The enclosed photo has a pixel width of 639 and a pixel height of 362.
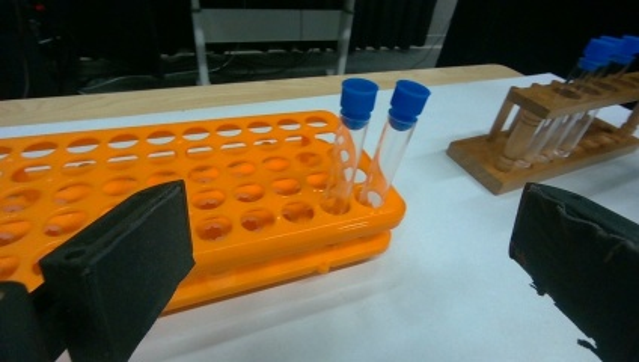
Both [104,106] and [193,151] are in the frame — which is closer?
[193,151]

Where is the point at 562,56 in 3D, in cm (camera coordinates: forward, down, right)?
(101.6, -39.2, 76.2)

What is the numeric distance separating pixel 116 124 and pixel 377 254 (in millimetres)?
267

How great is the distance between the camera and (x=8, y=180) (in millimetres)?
177

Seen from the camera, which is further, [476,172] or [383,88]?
[383,88]

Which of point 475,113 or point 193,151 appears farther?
point 475,113

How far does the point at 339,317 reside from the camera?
189 millimetres

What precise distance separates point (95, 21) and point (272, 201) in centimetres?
180.8

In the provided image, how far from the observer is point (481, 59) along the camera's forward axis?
4.320 feet

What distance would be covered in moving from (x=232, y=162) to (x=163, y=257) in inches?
5.56

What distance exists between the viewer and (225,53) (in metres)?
2.044

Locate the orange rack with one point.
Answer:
(192, 187)

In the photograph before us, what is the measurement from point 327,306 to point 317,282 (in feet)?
0.055

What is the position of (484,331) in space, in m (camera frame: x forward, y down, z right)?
(0.191, 0.088, 0.097)

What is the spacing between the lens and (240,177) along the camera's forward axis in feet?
0.655

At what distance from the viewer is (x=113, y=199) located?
0.174 meters

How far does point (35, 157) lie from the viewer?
0.203 metres

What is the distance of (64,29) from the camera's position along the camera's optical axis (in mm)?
1535
